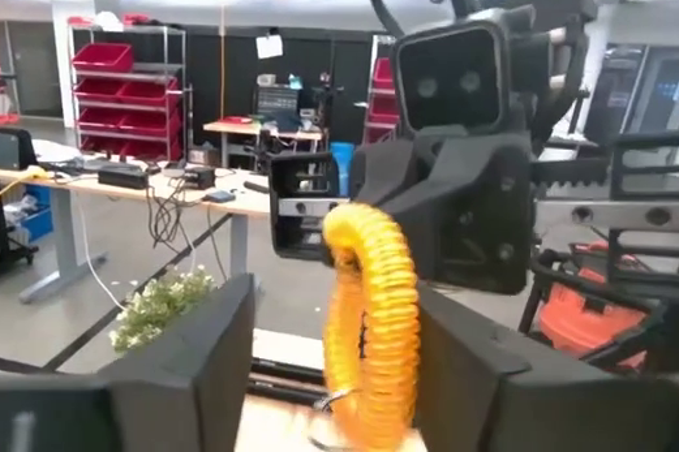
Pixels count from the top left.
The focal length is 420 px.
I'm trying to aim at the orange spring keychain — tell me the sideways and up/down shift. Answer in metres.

right by 0.009 m, down by 0.009 m

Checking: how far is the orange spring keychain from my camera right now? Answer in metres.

approx. 0.091 m

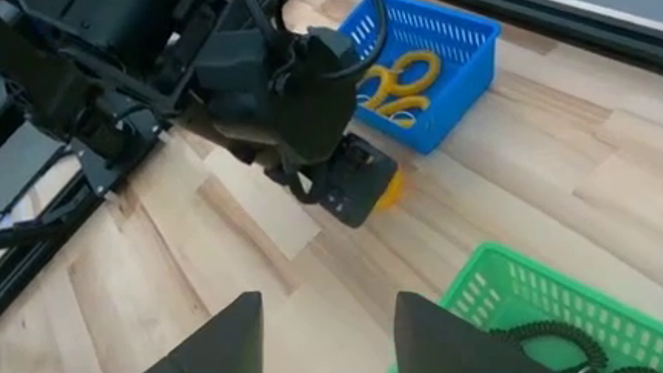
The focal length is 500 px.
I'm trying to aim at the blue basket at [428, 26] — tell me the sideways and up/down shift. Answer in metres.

right by 0.118 m, up by 0.069 m

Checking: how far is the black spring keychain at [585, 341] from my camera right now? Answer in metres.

approx. 0.301 m

